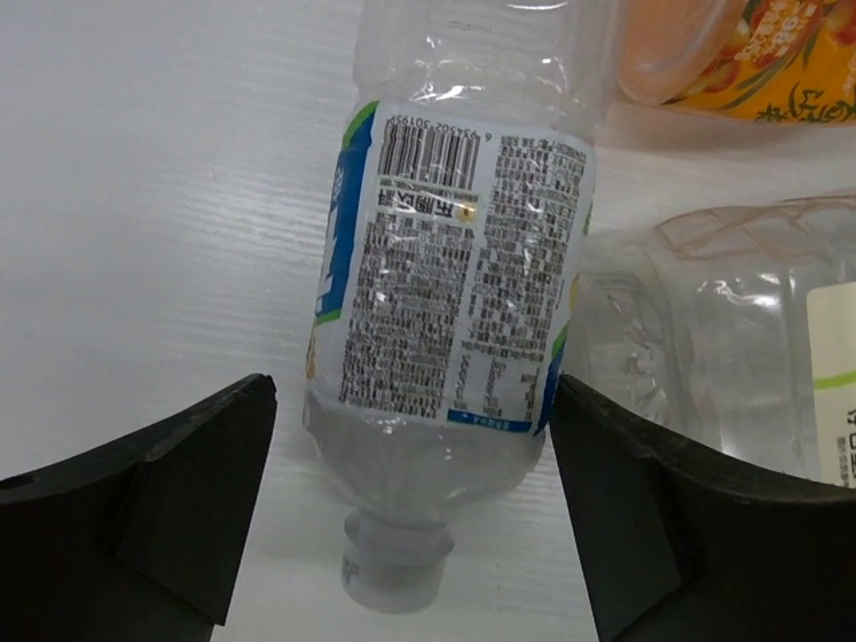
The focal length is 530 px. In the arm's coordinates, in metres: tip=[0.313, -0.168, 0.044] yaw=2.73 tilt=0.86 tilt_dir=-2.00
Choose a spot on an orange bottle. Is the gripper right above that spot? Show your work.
Orange bottle: at (736, 54)
Where the gripper would land: (411, 385)
Error right in the picture ≈ 0.075 m
Error up in the picture ≈ 0.080 m
Picture right, in the arm's axes = (cos(yaw), sin(yaw)) = (cos(2.73), sin(2.73)) = (-0.916, 0.400)
Picture up, in the arm's axes = (-sin(yaw), cos(yaw)) = (-0.400, -0.916)
Move = error right × picture right + error up × picture up = 0.075 × (-0.916, 0.400) + 0.080 × (-0.400, -0.916) = (-0.101, -0.043) m
New position = tip + move = (0.313, -0.168) + (-0.101, -0.043) = (0.212, -0.211) m
Distance to move = √((-0.101)² + (-0.043)²) = 0.110 m
Lined up (within 0.02 m)? 0.110 ≥ 0.02, so no
